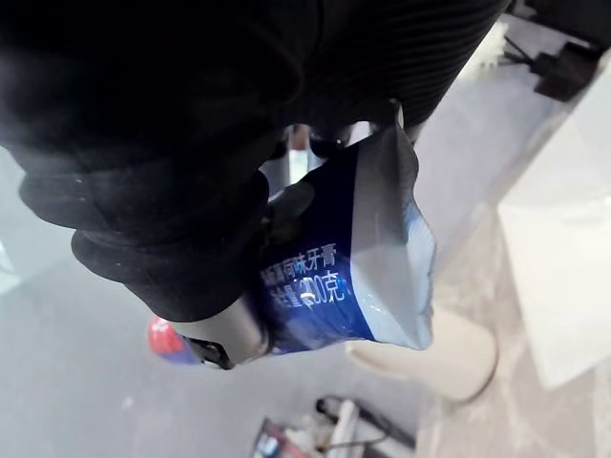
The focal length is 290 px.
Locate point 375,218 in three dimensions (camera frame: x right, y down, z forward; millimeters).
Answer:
(24, -7, 89)

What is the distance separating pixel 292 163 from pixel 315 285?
0.244 ft

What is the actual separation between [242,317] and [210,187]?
5.5cm

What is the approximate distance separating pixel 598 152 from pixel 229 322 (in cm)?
43.0

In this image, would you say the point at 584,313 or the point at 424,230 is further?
the point at 584,313

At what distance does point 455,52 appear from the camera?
74mm

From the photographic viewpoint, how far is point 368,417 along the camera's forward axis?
0.89 m

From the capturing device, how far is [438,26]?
6.8 cm

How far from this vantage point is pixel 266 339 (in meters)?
0.12

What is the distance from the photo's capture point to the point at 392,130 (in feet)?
0.28

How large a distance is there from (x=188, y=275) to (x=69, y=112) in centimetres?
4.6

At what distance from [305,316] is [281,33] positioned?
86 millimetres

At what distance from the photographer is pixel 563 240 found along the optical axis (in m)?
0.32

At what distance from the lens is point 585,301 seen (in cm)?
23.3

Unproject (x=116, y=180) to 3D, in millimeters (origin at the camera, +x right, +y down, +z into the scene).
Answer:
(-33, -12, 53)

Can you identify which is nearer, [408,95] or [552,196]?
[408,95]

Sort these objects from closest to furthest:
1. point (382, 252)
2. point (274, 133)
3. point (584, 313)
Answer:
1. point (274, 133)
2. point (382, 252)
3. point (584, 313)

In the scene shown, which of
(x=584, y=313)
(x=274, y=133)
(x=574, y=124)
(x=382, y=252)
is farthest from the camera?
(x=574, y=124)

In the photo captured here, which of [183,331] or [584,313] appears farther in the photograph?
[584,313]

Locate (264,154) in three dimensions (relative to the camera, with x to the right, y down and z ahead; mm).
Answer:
(-8, -21, 69)

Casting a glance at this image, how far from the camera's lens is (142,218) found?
0.199 ft

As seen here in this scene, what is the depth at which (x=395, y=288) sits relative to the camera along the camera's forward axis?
0.301 ft
